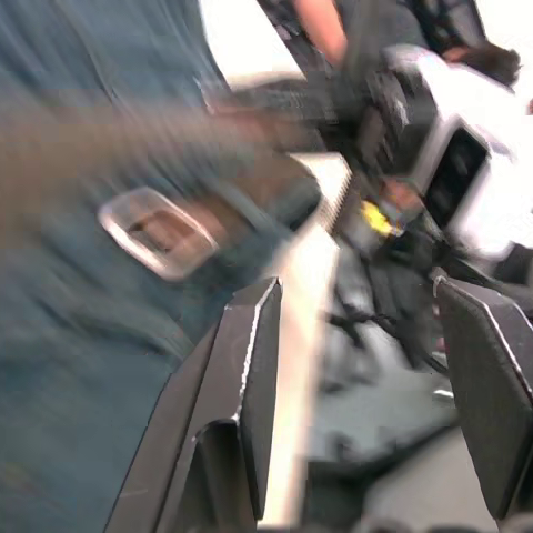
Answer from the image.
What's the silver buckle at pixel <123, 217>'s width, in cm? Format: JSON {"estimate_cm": 5.5}
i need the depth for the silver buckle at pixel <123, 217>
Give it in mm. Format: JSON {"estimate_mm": 217}
